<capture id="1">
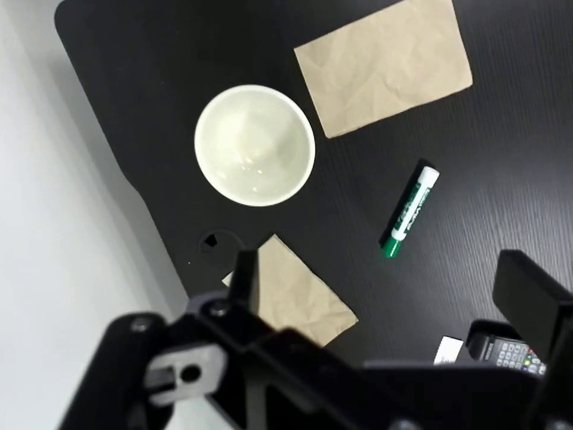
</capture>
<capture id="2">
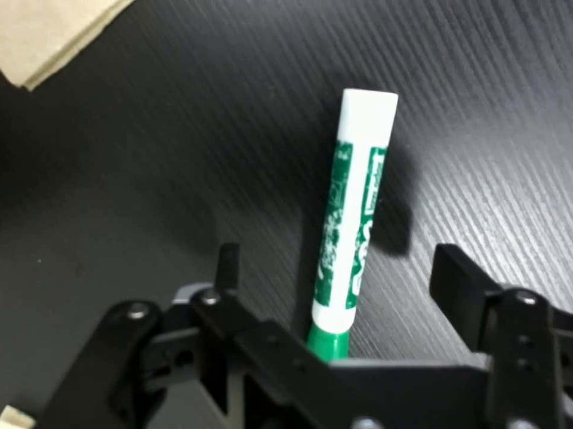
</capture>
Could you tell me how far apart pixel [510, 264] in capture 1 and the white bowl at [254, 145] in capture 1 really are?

389 millimetres

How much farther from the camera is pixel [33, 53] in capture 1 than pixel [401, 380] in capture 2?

528 millimetres

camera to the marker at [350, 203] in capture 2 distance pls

156 millimetres

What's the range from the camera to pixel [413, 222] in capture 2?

177 millimetres

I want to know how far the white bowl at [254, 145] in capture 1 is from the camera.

506 millimetres

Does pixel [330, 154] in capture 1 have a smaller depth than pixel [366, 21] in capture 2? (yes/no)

no

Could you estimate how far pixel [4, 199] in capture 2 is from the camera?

161 millimetres

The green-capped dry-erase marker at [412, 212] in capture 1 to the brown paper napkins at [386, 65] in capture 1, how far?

167 millimetres

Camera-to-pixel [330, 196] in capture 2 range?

162 millimetres

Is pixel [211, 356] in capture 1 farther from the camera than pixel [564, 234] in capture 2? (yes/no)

no

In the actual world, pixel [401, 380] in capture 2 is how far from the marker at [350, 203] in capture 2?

74 millimetres

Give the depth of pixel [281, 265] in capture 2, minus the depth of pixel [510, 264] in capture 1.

32 millimetres

